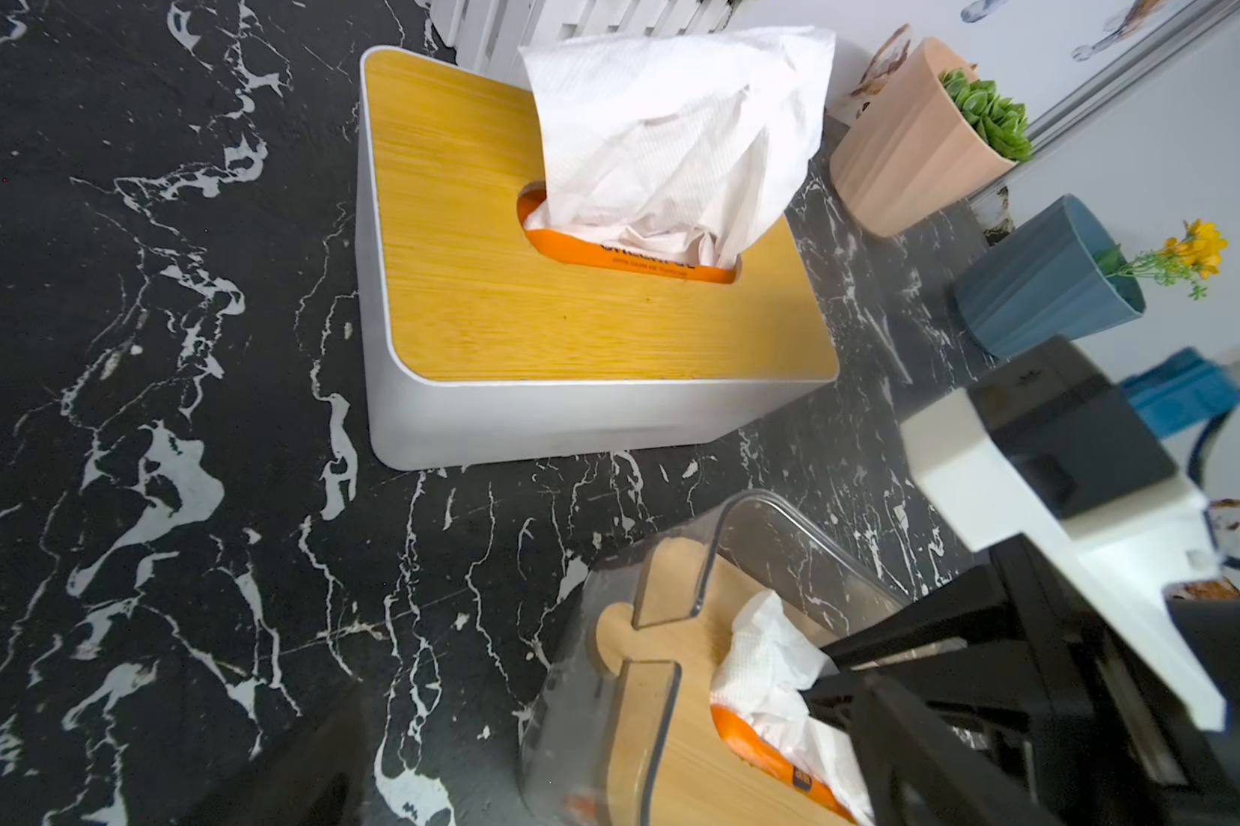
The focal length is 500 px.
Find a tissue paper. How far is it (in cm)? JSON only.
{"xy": [677, 123], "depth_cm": 17.8}
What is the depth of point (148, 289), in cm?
20.1
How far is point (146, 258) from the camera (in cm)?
20.4
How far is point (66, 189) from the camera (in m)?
0.199
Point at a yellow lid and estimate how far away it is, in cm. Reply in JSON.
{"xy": [498, 313], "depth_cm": 16.5}
